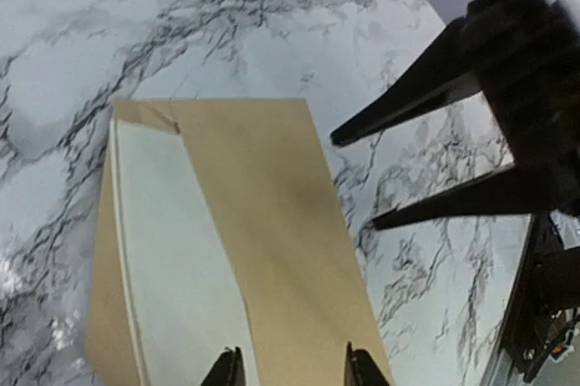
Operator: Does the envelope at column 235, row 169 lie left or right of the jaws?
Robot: Left
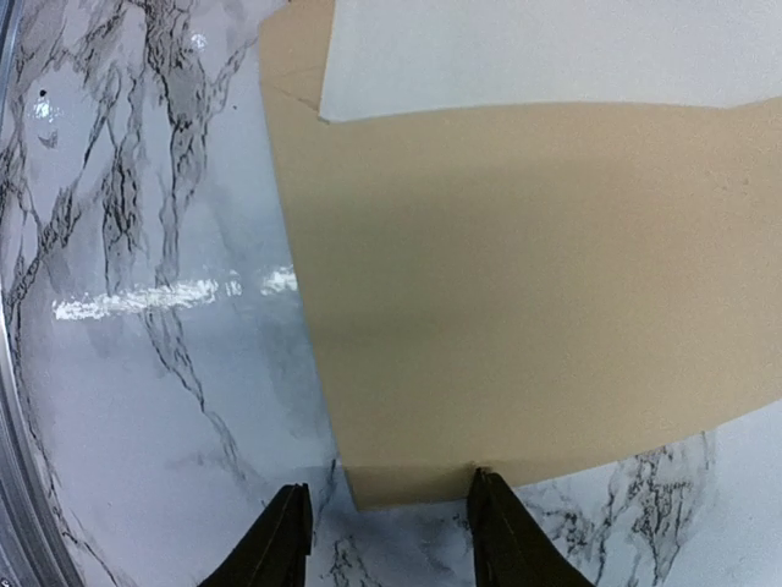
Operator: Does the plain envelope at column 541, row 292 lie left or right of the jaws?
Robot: Right
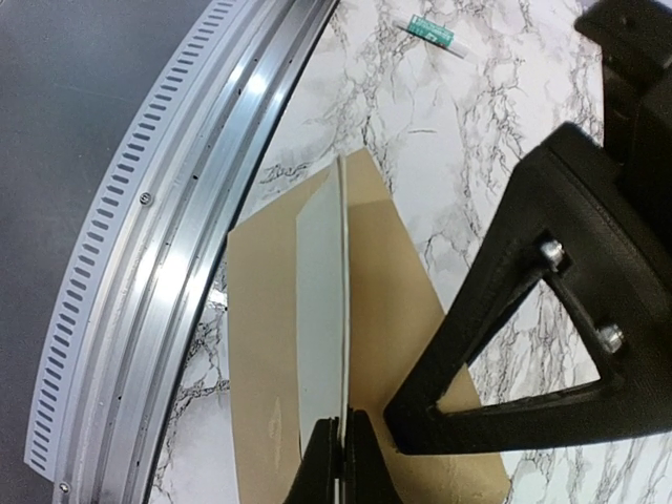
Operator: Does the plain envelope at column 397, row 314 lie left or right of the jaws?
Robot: Right
